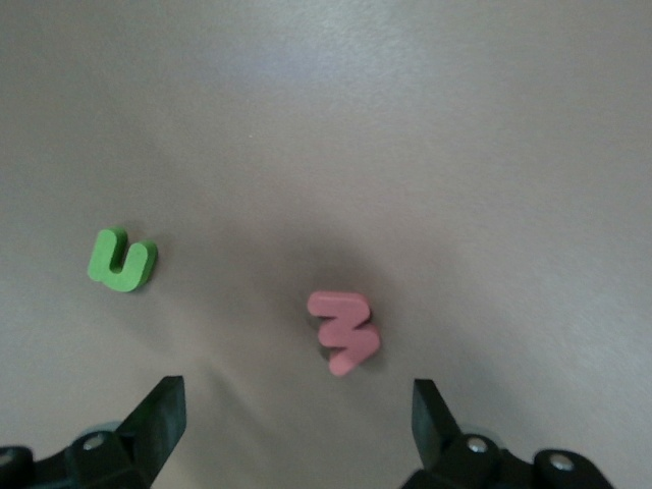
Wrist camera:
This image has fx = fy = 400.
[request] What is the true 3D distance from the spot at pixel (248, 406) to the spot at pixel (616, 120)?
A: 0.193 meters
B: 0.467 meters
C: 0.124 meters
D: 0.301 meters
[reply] A
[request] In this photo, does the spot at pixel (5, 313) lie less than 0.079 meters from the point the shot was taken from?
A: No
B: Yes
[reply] A
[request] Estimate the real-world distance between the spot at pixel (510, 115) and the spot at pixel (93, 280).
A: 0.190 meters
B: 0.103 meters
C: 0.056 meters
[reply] A
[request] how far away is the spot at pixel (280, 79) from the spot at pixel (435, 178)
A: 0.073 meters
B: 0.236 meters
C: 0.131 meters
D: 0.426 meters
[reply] A
